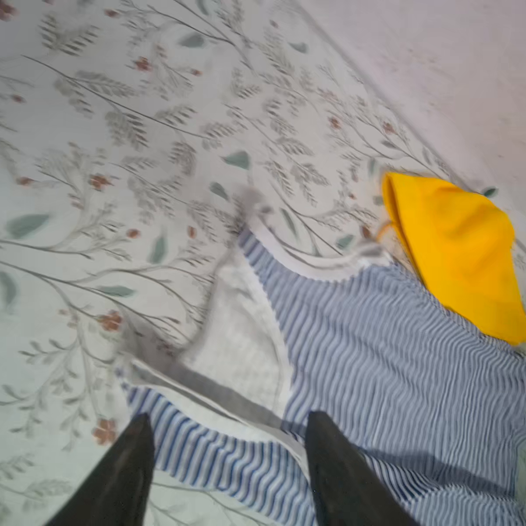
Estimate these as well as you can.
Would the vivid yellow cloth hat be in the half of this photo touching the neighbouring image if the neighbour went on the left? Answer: No.
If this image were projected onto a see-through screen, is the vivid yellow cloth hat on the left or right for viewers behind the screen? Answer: Left.
